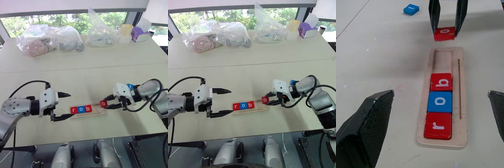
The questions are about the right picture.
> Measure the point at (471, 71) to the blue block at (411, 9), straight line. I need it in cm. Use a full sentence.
The distance separating the point at (471, 71) and the blue block at (411, 9) is roughly 23.3 cm.
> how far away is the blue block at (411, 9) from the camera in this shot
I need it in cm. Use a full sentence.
The distance between the lens and the blue block at (411, 9) is 34.1 cm.
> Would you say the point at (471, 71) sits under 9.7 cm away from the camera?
no
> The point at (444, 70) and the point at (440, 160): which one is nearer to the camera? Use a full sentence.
Depth-wise, of the point at (444, 70) and the point at (440, 160), the nearer is the point at (440, 160).
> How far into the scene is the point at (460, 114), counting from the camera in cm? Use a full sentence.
The depth of the point at (460, 114) is 16.8 cm.
